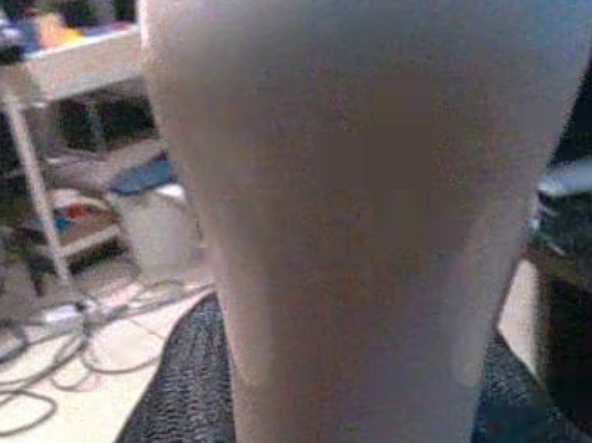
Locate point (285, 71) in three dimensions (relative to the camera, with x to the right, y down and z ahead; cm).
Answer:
(-0.1, -1.3, 6.5)

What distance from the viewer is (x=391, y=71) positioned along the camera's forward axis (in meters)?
0.063

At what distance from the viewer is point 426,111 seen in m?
0.066

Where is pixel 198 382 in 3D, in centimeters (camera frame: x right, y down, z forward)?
(-0.9, 1.5, 6.6)

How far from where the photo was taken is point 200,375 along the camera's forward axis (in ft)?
0.217

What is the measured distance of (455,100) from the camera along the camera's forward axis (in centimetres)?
6.6

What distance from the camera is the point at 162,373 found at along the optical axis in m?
0.078

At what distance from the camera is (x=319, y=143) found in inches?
2.64

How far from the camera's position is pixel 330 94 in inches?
2.55

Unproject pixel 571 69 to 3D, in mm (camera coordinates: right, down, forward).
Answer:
(26, -14, 72)

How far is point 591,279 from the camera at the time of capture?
3.129 ft

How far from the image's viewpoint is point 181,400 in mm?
64
